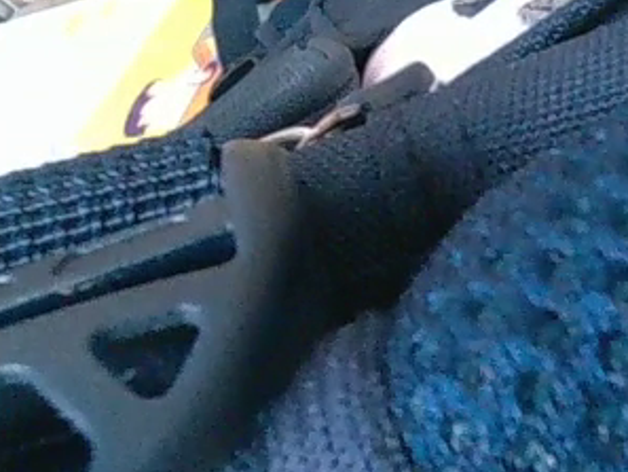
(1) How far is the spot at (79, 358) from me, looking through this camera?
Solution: ~0.059 m
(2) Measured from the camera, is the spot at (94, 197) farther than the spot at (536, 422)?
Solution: yes
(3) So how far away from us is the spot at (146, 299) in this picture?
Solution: ~0.062 m
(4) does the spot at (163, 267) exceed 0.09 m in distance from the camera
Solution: no
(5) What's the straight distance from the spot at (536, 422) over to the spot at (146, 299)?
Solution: ~0.029 m
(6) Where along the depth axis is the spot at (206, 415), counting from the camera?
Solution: ~0.056 m
